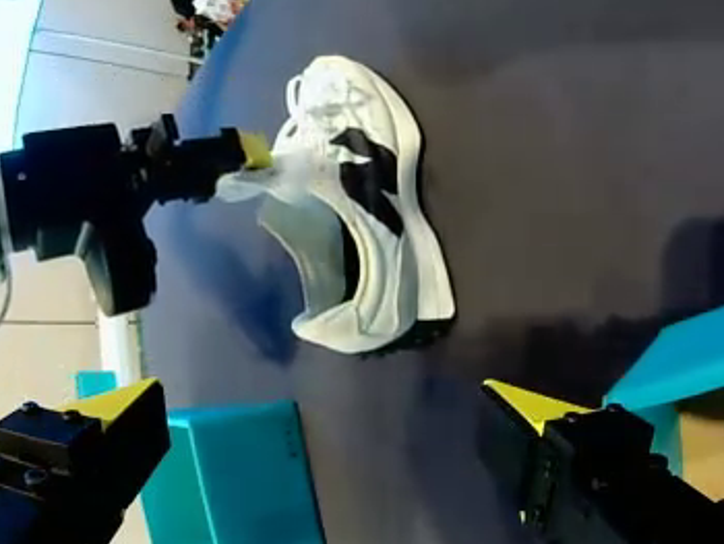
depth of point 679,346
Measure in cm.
16.9 cm

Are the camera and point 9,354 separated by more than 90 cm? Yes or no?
yes

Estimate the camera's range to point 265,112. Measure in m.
0.572 m

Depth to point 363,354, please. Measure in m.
0.435 m

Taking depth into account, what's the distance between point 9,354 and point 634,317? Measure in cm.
239.5 cm

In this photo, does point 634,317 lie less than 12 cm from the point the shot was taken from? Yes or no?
no

